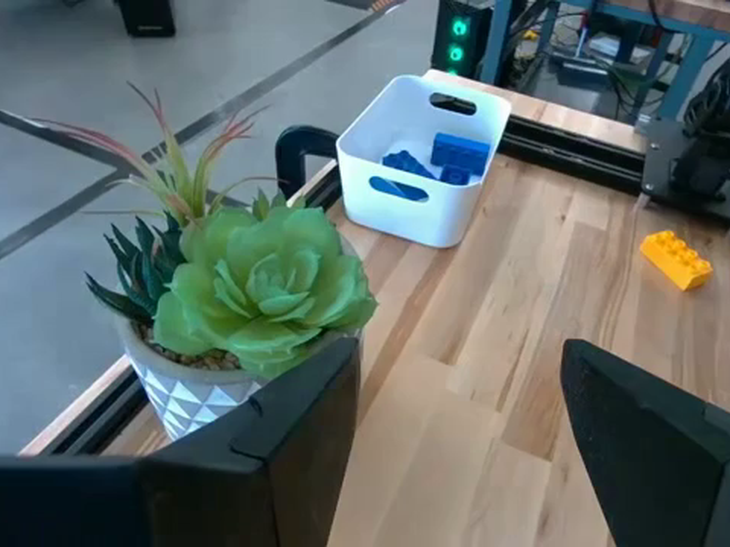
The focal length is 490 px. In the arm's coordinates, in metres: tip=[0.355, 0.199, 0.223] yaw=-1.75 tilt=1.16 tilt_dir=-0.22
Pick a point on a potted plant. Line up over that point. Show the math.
Potted plant: at (244, 280)
Going straight down, the gripper lands: below the image
Gap right in the image ≈ -0.087 m
Gap up in the image ≈ 0.099 m
Image right, in the arm's axes = (cos(yaw), sin(yaw)) = (cos(-1.75), sin(-1.75)) = (-0.178, -0.984)
Image up, in the arm's axes = (-sin(yaw), cos(yaw)) = (0.984, -0.178)
Move = gap right × image right + gap up × image up = -0.087 × (-0.178, -0.984) + 0.099 × (0.984, -0.178) = (0.113, 0.068) m
Target = tip + move = (0.355, 0.199) + (0.113, 0.068) = (0.468, 0.267) m
Length of the move = √(0.113² + 0.068²) = 0.132 m
Already lined up (within 0.02 m)? 0.132 ≥ 0.02, so no
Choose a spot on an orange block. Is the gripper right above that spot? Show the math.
Orange block: at (686, 268)
Going straight down, the gripper lands: below the image
Gap right in the image ≈ 0.268 m
Gap up in the image ≈ 0.290 m
Image right, in the arm's axes = (cos(yaw), sin(yaw)) = (cos(-1.75), sin(-1.75)) = (-0.178, -0.984)
Image up, in the arm's axes = (-sin(yaw), cos(yaw)) = (0.984, -0.178)
Move = gap right × image right + gap up × image up = 0.268 × (-0.178, -0.984) + 0.290 × (0.984, -0.178) = (0.238, -0.315) m
Target = tip + move = (0.355, 0.199) + (0.238, -0.315) = (0.593, -0.116) m
Length of the move = √(0.238² + (-0.315)²) = 0.395 m
Lined up (within 0.02 m)? 0.395 ≥ 0.02, so no
